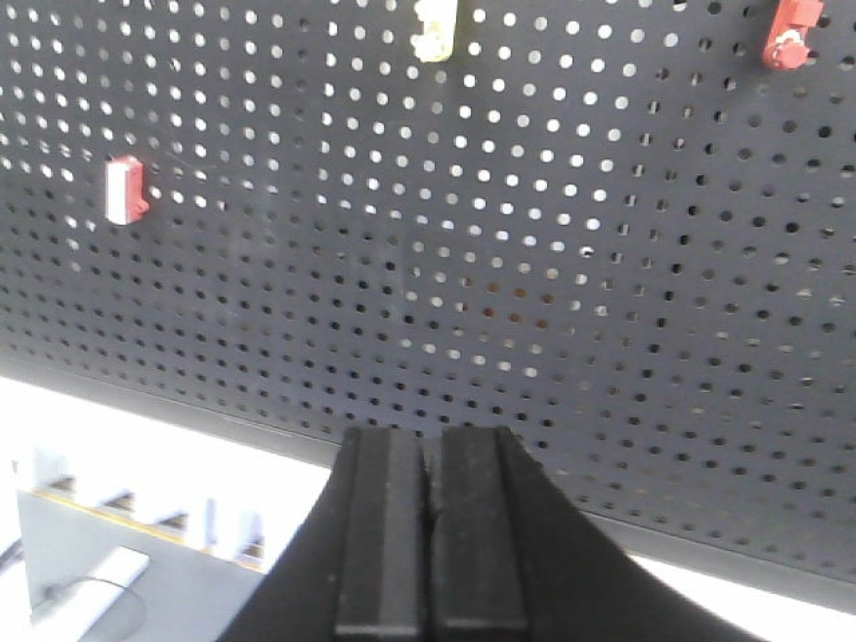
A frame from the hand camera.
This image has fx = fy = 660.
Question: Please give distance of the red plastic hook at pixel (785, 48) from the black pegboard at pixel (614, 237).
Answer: 120 millimetres

